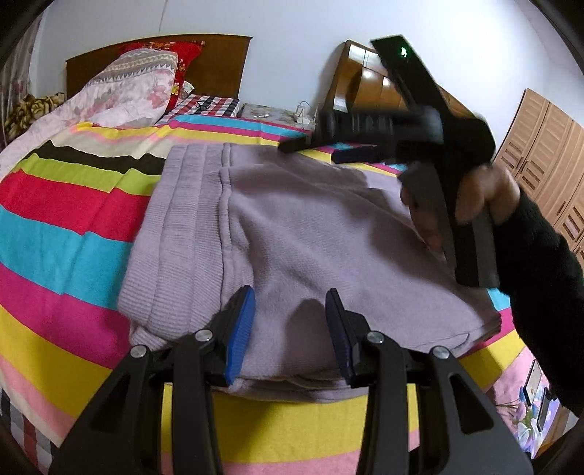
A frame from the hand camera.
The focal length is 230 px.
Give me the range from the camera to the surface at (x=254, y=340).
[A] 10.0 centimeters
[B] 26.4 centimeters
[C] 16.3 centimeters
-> [A] 10.0 centimeters
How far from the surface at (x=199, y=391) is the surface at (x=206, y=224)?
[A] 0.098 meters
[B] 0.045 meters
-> [A] 0.098 meters
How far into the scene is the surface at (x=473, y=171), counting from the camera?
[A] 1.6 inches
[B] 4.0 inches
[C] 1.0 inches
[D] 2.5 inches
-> [B] 4.0 inches
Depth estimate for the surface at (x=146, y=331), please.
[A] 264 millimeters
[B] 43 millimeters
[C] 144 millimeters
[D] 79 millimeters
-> [D] 79 millimeters
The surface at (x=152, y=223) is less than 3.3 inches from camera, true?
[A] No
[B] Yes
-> [A] No
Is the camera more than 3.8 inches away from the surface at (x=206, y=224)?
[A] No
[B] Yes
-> [B] Yes
